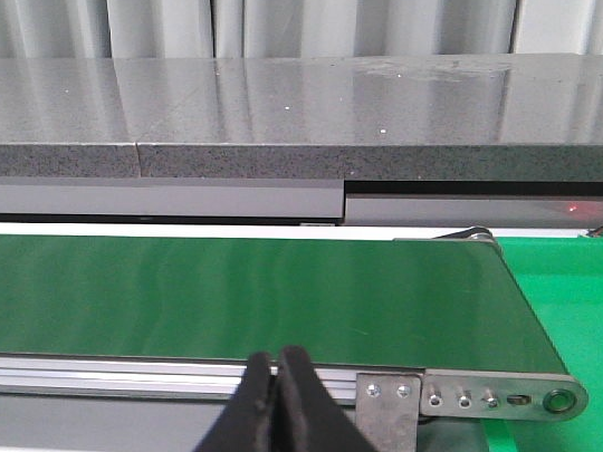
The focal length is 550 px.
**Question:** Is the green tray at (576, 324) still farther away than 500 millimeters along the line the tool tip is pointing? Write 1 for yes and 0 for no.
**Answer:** 0

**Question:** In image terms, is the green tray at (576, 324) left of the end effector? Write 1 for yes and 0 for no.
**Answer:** 0

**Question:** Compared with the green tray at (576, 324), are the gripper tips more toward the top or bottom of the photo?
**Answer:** bottom

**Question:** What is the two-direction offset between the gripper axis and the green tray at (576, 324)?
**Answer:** 236 millimeters to the right; 143 millimeters down

